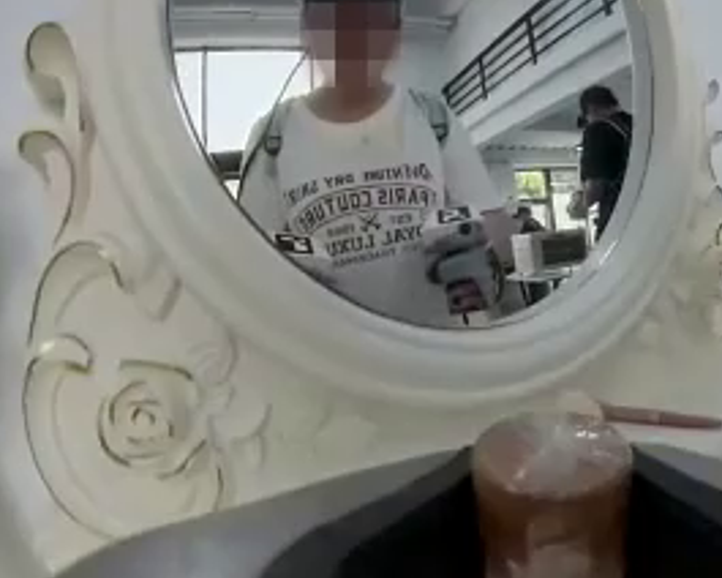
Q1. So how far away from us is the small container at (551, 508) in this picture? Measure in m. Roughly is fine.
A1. 0.08

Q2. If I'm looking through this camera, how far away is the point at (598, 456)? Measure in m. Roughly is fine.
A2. 0.08

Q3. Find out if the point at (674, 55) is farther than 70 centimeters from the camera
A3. No.

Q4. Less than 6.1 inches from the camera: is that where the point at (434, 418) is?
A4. No.

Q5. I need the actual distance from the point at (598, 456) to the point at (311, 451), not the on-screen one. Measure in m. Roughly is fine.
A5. 0.22

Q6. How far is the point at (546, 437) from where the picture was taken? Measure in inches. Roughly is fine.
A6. 4

